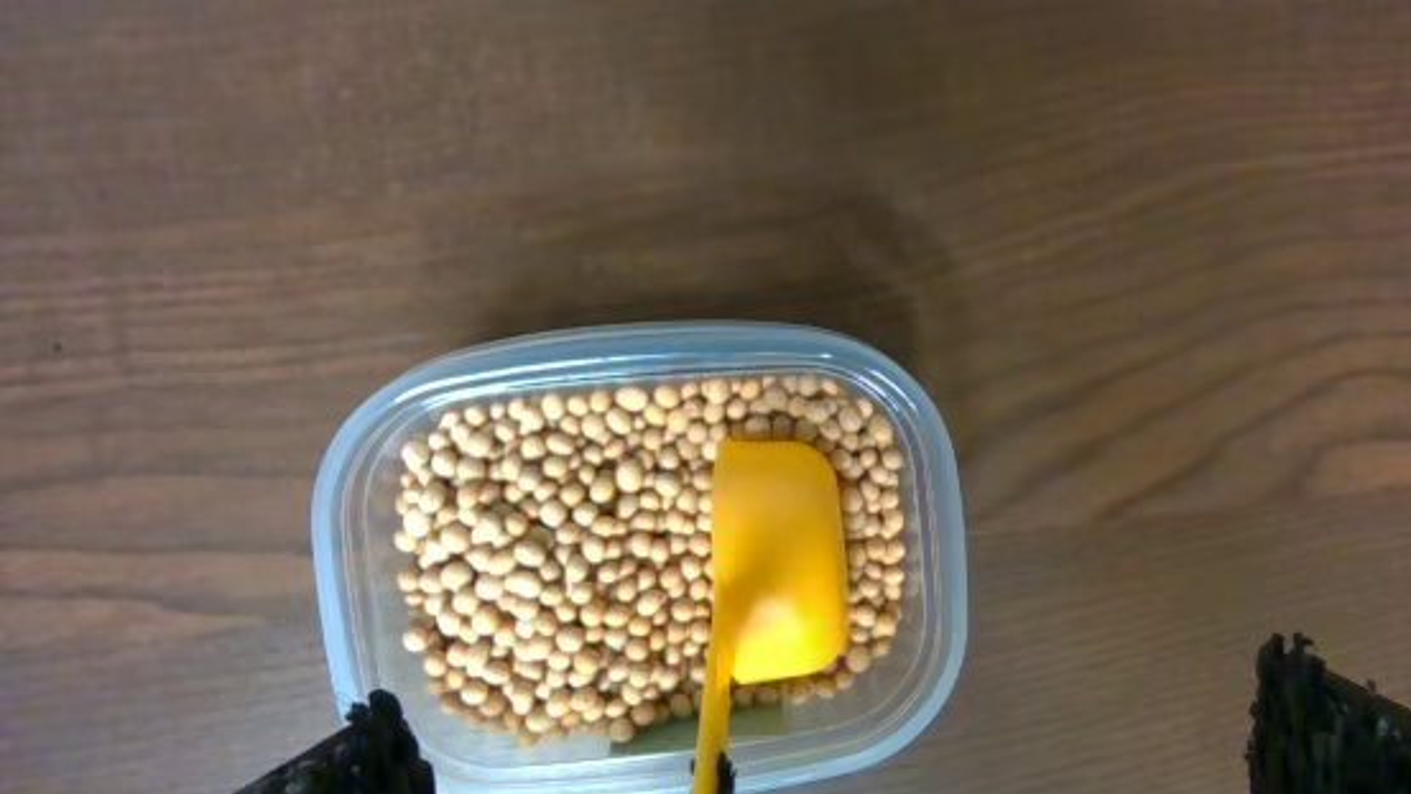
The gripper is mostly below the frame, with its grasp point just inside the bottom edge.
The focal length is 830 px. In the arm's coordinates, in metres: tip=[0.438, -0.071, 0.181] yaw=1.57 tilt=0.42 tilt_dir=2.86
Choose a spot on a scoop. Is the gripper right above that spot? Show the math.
Scoop: at (779, 524)
Where the gripper would land: (753, 584)
Offset right in the picture ≈ 0.006 m
Offset up in the picture ≈ 0.015 m
Picture right, in the arm's axes = (cos(yaw), sin(yaw)) = (cos(1.57), sin(1.57)) = (0.001, 1.000)
Picture up, in the arm's axes = (-sin(yaw), cos(yaw)) = (-1.000, 0.001)
Move = offset right · picture right + offset up · picture up = 0.006 · (0.001, 1.000) + 0.015 · (-1.000, 0.001) = (-0.015, 0.006) m
New position = tip + move = (0.438, -0.071) + (-0.015, 0.006) = (0.423, -0.065) m
Length of the move = √((-0.015)² + 0.006²) = 0.016 m
Lined up (within 0.02 m)? 0.016 < 0.02, so yes
